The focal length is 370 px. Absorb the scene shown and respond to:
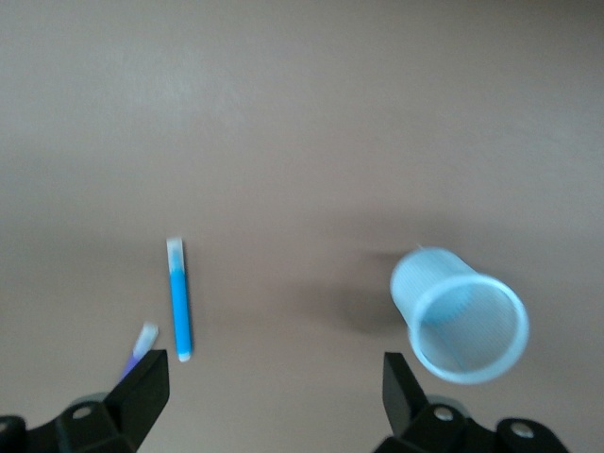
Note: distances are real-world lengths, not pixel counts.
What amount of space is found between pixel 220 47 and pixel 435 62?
0.201 meters

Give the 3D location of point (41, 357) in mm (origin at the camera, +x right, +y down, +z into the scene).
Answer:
(-302, 149, 416)

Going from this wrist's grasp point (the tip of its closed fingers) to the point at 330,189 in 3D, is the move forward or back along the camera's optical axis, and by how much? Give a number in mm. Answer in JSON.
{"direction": "forward", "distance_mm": 198}

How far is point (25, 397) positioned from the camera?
427 mm

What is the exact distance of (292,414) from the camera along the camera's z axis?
0.412m

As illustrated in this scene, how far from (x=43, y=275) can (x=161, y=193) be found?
16.6 cm

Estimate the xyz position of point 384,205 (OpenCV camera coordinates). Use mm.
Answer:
(79, -22, 362)

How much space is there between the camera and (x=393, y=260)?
0.372 m

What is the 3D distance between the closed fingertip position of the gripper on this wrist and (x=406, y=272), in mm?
213

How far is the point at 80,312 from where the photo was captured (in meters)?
0.403

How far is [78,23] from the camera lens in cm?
34.5

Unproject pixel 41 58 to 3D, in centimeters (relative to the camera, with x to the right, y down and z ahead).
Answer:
(-25.6, -16.6, 35.3)

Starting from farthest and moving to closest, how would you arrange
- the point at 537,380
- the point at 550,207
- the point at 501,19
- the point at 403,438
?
1. the point at 537,380
2. the point at 550,207
3. the point at 501,19
4. the point at 403,438

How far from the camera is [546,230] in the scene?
0.358 m

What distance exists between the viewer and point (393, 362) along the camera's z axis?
13.6 centimetres

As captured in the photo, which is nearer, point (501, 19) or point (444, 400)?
point (501, 19)

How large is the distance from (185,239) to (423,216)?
0.243 meters

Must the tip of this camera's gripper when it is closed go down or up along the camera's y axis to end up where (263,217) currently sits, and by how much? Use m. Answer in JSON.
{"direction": "up", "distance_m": 0.070}

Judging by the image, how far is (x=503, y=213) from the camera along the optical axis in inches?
14.06

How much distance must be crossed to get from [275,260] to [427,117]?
0.668ft

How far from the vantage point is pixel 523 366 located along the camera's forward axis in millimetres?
387

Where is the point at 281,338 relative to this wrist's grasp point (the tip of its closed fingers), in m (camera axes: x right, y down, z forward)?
(-0.014, 0.060, 0.231)

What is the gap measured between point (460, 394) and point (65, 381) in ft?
1.472

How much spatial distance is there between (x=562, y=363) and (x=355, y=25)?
405 mm

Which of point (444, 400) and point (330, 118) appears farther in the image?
point (444, 400)

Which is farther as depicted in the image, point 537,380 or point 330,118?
point 537,380

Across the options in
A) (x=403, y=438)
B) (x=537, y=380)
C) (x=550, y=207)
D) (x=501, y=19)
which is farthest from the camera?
(x=537, y=380)
